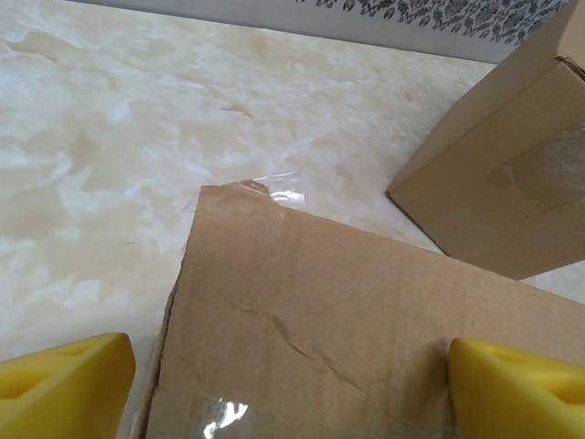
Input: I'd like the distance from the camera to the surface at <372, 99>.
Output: 366 millimeters
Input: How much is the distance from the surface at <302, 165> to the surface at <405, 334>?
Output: 214 millimeters
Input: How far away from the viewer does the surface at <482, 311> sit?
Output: 104 millimeters
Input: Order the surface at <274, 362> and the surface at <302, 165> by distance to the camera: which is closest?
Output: The surface at <274, 362>
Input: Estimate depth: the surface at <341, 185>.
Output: 301 millimeters
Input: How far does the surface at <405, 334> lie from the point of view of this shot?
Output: 95 millimeters
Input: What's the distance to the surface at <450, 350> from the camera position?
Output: 93 millimeters
